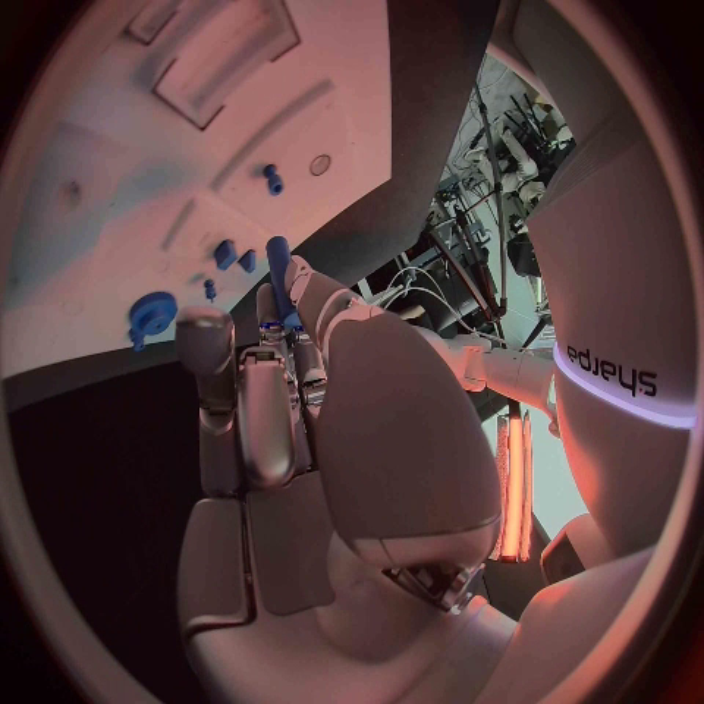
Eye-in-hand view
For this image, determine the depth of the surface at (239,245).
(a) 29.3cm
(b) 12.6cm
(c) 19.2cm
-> c
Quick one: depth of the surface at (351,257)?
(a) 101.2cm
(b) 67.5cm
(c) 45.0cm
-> c
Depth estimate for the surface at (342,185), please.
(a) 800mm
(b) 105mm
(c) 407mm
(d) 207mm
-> d
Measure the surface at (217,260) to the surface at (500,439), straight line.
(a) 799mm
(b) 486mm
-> a
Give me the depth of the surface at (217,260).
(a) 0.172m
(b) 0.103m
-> a
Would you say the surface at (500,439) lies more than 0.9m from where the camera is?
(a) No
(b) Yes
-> a
